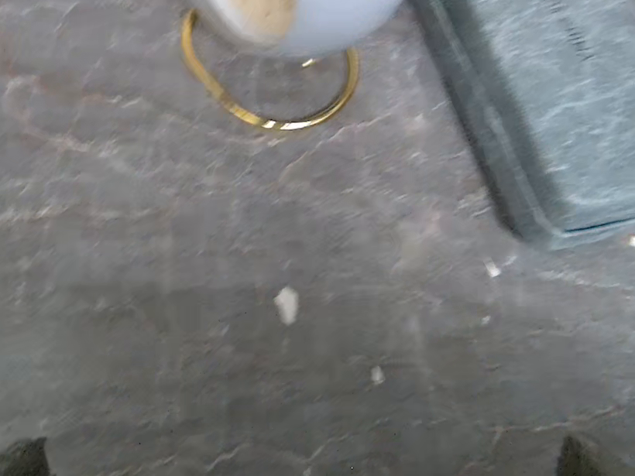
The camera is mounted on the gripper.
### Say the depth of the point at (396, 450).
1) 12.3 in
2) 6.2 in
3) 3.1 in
2

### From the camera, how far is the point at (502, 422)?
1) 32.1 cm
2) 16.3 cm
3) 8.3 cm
2

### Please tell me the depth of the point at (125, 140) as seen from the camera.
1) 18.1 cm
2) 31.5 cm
1

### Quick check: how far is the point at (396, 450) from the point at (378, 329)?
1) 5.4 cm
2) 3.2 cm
2

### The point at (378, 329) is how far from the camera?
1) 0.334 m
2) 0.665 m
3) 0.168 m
3

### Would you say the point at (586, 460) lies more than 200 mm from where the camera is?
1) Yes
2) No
2

